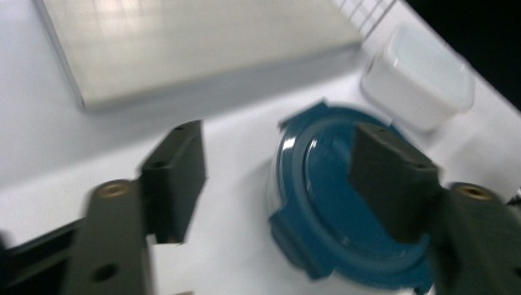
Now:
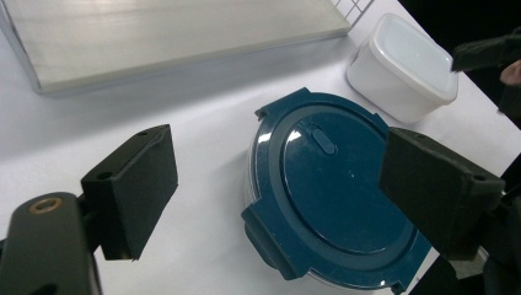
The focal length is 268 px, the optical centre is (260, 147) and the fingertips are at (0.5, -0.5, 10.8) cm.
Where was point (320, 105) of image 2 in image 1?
[338, 116]
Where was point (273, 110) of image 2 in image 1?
[295, 121]
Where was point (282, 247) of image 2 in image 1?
[307, 249]
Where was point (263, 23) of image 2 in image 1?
[280, 38]
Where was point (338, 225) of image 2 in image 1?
[359, 230]
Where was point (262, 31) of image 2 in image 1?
[279, 45]
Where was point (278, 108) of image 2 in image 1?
[300, 120]
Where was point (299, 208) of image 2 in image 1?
[322, 213]
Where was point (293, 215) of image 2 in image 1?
[316, 220]
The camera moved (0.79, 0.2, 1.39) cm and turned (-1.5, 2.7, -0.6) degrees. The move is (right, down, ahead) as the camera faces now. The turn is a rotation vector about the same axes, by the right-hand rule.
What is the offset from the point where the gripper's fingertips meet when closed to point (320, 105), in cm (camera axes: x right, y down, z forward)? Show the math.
Same point in image 1: (338, 116)
Lens distortion: small
Without the rotation = (338, 116) rotated by (1.5, -2.7, 0.6) degrees = (325, 110)
Parallax in x = 325 - 320 = 5 px, too small to triangulate
Depth by eye: about 21.7 cm
Right of the camera = (x - centre x) * depth / focal length = (320 - 260) * 21.7 / 268 = 4.9 cm
Down from the camera = (y - centre y) * depth / focal length = (105 - 147) * 21.7 / 268 = -3.4 cm
Offset = (right, down, depth) - fingertips = (4.9, -3.4, 21.7) - (0.5, -0.5, 10.8) = (4.4, -2.9, 10.9) cm
Would closing now pinch that exact spot? no
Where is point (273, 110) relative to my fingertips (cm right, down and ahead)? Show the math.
Same point in image 1: (295, 121)
Lens distortion: small, but the parallax is too slight for a reliable depth
Depth by eye: about 19.7 cm
Right of the camera = (x - centre x) * depth / focal length = (273 - 260) * 19.7 / 268 = 1.0 cm
Down from the camera = (y - centre y) * depth / focal length = (110 - 147) * 19.7 / 268 = -2.7 cm
Offset = (right, down, depth) - fingertips = (1.0, -2.7, 19.7) - (0.5, -0.5, 10.8) = (0.5, -2.2, 8.9) cm
Would closing now pinch that exact spot? no
